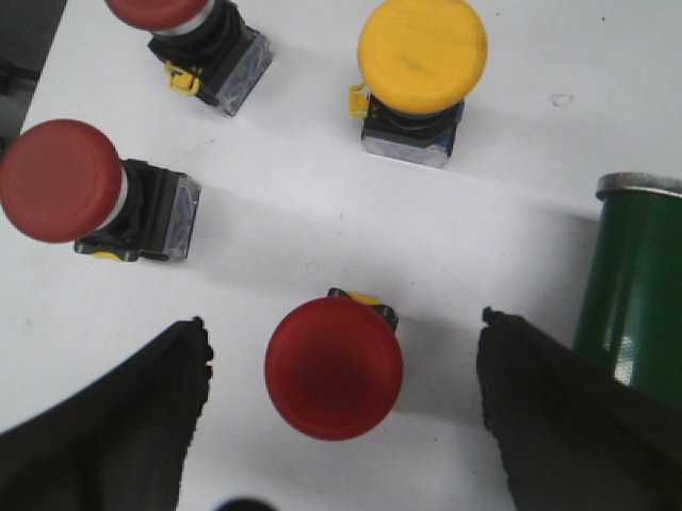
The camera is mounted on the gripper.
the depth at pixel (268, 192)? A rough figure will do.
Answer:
23cm
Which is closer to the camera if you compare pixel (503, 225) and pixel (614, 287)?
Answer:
pixel (614, 287)
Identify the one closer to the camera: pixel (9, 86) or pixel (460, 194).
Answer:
pixel (460, 194)
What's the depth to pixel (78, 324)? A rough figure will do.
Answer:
23cm
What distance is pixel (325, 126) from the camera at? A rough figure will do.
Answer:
23cm
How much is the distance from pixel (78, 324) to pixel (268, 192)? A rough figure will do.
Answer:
10cm
